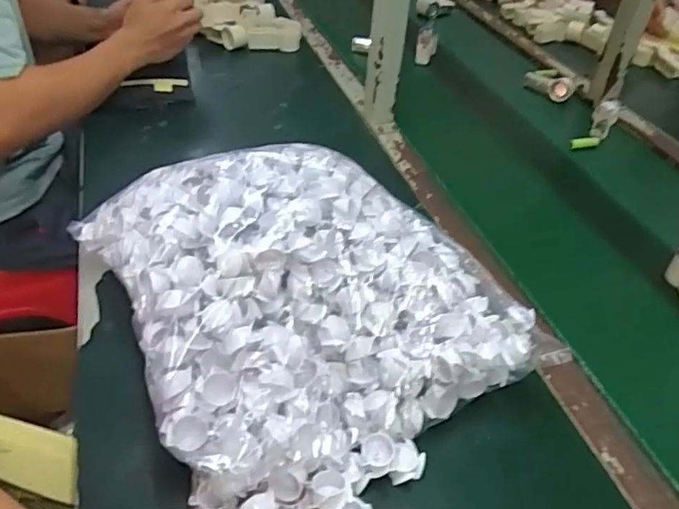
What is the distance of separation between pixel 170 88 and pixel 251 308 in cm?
55.7

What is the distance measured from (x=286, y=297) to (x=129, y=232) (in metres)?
0.161

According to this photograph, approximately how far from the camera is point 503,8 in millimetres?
1238

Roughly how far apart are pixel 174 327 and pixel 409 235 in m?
0.213

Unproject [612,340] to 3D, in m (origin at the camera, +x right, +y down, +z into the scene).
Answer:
(0.308, 0.097, 0.623)

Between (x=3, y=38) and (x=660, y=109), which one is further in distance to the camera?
(x=660, y=109)

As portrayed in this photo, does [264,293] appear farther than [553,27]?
No

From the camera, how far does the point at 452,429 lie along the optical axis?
482 millimetres

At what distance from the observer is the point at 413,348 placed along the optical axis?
1.485ft

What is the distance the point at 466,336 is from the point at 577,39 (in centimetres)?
95.2

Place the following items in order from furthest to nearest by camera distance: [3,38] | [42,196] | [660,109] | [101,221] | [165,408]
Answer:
[660,109], [42,196], [3,38], [101,221], [165,408]

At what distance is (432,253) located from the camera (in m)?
0.517

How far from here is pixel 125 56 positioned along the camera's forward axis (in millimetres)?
820

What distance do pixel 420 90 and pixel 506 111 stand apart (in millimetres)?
201

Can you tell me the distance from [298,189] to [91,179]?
353 millimetres

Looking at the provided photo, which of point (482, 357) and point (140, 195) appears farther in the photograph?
point (140, 195)

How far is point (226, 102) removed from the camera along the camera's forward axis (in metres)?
0.895

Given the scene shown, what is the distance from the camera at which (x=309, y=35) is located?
111.0cm

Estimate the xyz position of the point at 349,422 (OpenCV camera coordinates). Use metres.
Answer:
(0.008, 0.128, 0.437)

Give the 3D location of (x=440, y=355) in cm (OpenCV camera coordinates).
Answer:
(8.1, 8.1, 45.5)

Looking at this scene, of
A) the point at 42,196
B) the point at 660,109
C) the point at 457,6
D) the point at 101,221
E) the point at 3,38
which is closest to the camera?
the point at 101,221

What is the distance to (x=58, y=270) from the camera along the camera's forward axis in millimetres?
982

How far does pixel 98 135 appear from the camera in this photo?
2.589 ft
